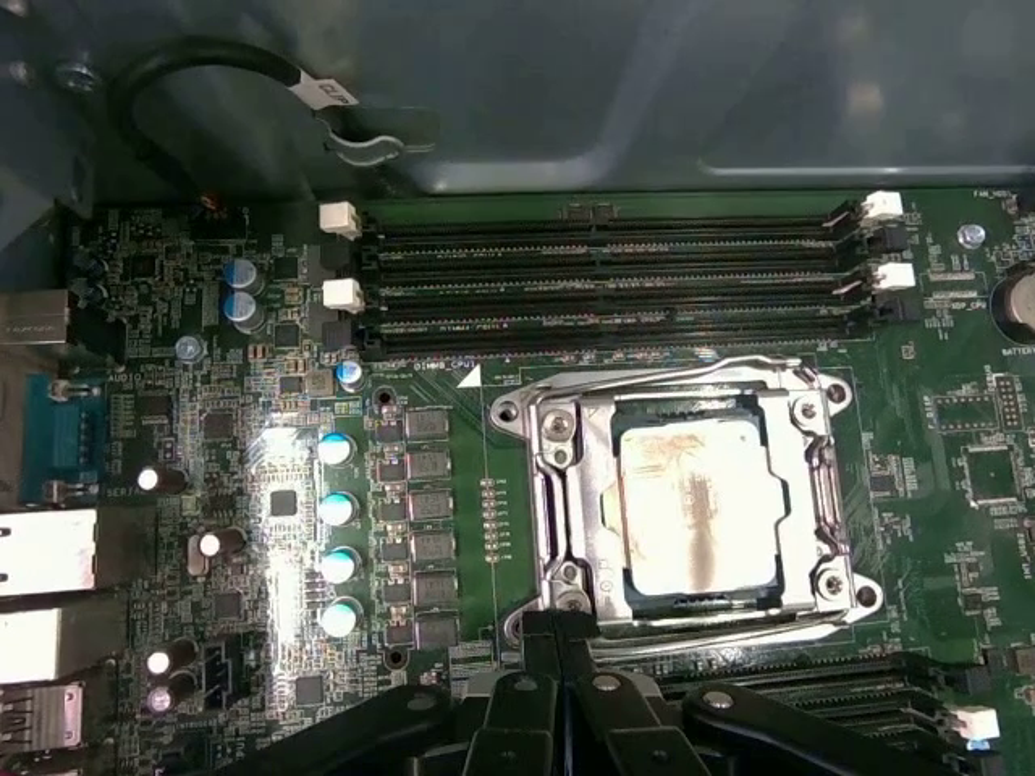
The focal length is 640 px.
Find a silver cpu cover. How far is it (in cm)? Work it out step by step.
Pixel: (688, 501)
Edge pixels: (537, 521), (838, 490)
Size in the image = sqrt((838 - 537)**2 + (521 - 490)**2) = 303 px
Actual size ~ 8.2 cm
Depth = focal length * actual size / size in the image = 640 * 8.2 / 303 = 17.3 cm
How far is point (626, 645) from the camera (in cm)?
16.5
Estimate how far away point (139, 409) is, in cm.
16.4
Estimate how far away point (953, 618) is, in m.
0.176
